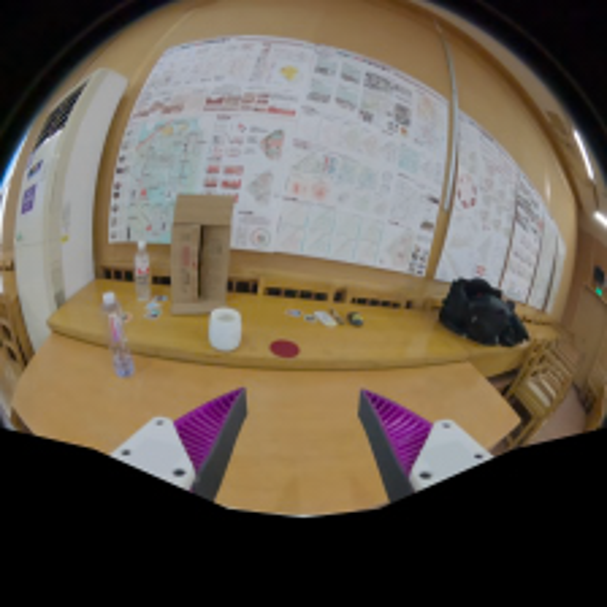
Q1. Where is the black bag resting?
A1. On the wooden table

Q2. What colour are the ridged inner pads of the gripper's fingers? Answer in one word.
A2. Purple

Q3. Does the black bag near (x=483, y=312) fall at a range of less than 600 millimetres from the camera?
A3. no

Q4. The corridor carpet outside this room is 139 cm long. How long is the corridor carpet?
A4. The corridor carpet is 139 cm long.

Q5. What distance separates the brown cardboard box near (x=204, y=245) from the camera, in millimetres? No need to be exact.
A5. 807 millimetres

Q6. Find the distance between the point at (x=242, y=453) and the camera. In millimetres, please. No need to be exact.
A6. 400 millimetres

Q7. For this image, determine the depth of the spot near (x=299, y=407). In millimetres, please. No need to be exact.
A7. 557 millimetres

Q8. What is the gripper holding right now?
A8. Nothing

